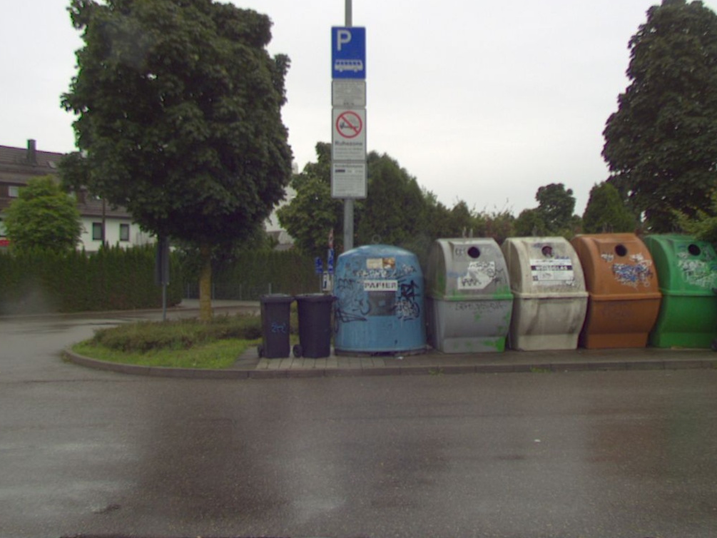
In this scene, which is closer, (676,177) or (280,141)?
(280,141)

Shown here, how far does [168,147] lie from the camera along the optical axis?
41.2 ft

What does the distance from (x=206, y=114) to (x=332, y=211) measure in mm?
14058

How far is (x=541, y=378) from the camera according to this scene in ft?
29.5

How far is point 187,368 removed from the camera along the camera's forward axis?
32.0 ft

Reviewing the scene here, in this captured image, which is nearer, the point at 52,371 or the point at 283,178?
the point at 52,371

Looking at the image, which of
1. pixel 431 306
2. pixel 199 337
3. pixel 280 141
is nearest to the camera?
pixel 431 306

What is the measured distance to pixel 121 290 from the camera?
114ft

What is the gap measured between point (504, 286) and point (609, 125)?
7.61m

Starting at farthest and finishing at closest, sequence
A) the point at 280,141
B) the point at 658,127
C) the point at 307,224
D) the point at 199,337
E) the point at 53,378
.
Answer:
1. the point at 307,224
2. the point at 658,127
3. the point at 280,141
4. the point at 199,337
5. the point at 53,378

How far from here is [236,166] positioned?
542 inches

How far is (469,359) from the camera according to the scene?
10.2m

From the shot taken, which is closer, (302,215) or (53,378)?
(53,378)

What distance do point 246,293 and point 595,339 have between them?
32.4 m

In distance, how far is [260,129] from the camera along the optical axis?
1232 cm

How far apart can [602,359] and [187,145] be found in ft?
24.4

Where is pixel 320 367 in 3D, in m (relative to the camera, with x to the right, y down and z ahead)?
(-0.52, 1.30, 9.70)

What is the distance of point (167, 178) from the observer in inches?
541

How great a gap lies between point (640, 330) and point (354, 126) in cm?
553

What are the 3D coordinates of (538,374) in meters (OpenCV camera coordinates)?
(2.33, 1.32, 9.22)

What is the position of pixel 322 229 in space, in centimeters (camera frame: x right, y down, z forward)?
(-151, -161, 2960)

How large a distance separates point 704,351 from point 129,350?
29.2ft

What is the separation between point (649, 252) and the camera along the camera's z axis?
10.5 m
